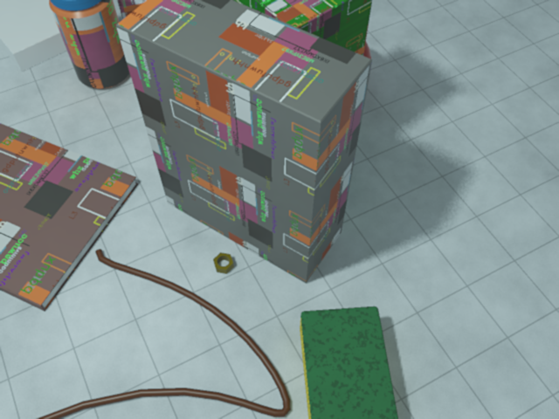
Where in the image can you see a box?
(249, 123)

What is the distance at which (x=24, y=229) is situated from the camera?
0.516 m

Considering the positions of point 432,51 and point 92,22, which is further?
point 432,51

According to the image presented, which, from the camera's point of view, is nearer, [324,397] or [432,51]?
[324,397]

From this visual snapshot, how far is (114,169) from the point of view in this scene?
0.553 m

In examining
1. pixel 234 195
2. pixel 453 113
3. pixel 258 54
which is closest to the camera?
pixel 258 54

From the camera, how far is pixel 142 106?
43.3 centimetres

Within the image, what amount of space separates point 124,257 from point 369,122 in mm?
285

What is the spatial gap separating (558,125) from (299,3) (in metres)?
0.352

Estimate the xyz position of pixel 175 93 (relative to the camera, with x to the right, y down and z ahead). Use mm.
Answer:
(-71, -79, 392)

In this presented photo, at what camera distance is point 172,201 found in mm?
535

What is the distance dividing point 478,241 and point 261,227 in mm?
205

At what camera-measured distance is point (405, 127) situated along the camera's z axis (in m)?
0.599

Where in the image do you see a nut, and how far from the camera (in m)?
(223, 257), 0.509 m

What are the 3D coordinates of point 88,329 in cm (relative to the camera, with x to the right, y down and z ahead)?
(-15.9, 10.0, 47.7)

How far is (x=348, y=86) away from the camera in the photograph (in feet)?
1.117

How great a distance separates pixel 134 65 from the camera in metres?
0.395

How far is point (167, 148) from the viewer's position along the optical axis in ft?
1.512

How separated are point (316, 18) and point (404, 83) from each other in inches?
10.71
